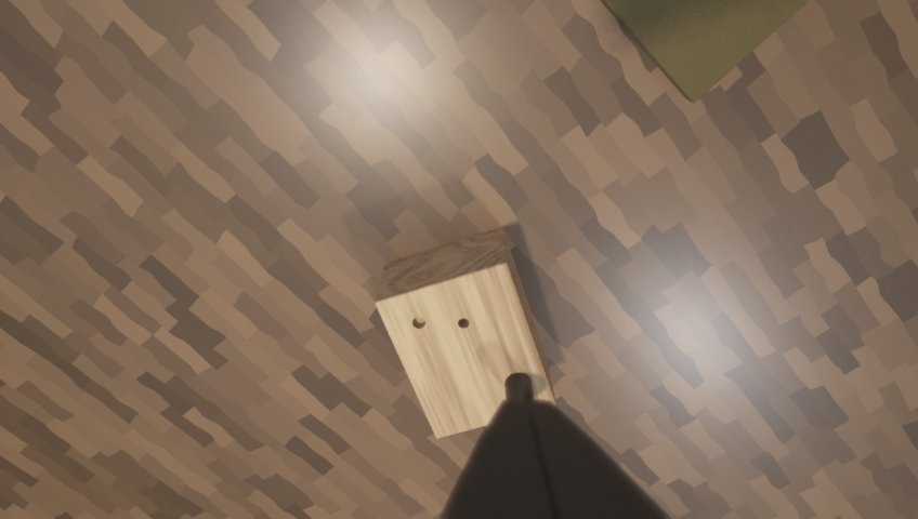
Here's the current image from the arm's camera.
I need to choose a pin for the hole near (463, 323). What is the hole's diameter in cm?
0.6
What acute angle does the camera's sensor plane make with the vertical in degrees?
65
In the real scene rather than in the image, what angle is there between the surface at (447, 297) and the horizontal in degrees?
0
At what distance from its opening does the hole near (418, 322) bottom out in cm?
0.6
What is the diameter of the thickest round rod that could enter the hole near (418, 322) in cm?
0.7
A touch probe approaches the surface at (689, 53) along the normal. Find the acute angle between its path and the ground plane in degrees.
90
